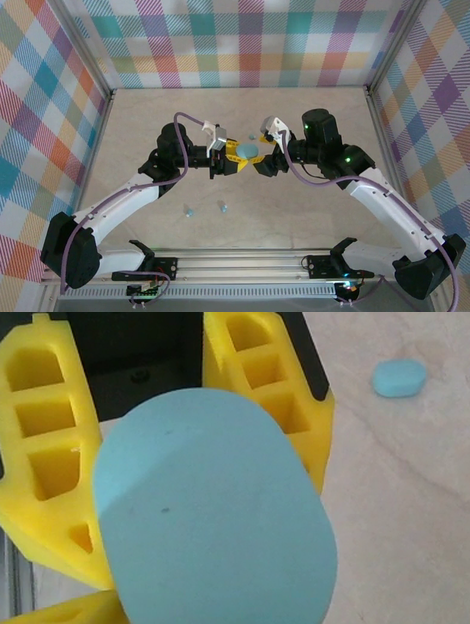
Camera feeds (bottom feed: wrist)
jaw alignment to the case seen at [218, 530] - Left: 0.6 in, up: 0.8 in.
